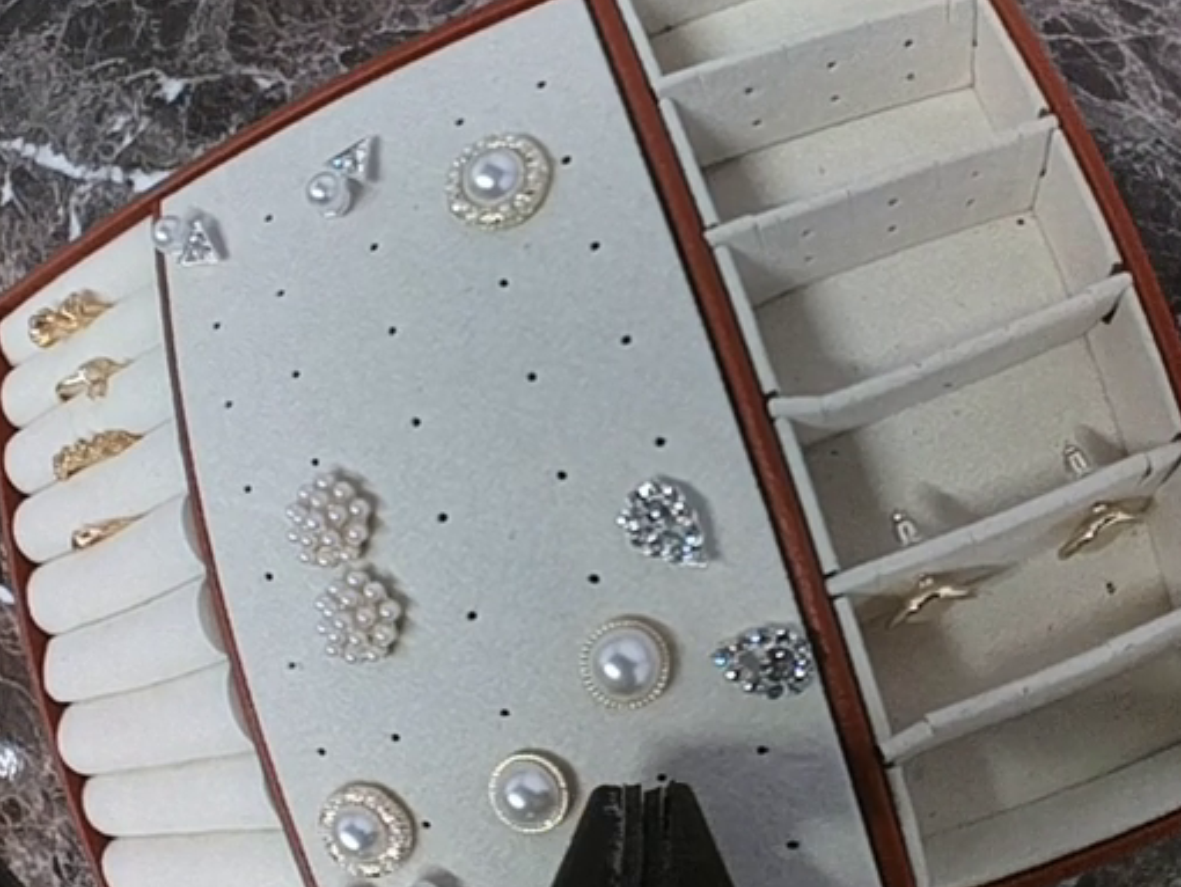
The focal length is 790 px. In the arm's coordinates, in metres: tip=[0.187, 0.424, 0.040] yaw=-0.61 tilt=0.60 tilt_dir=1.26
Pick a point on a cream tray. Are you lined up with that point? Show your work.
Cream tray: at (786, 255)
Spot straight below the gripper: (677, 753)
Gap right in the image ≈ 0.019 m
Gap up in the image ≈ 0.076 m
Image right, in the arm's axes = (cos(yaw), sin(yaw)) = (cos(-0.61), sin(-0.61)) = (0.820, -0.573)
Image up, in the arm's axes = (-sin(yaw), cos(yaw)) = (0.573, 0.820)
Move = gap right · image right + gap up · image up = 0.019 · (0.820, -0.573) + 0.076 · (0.573, 0.820) = (0.059, 0.051) m
Goal = tip + move = (0.187, 0.424) + (0.059, 0.051) = (0.246, 0.475) m
Distance to move = √(0.059² + 0.051²) = 0.078 m
Lined up (within 0.02 m)? 0.078 ≥ 0.02, so no
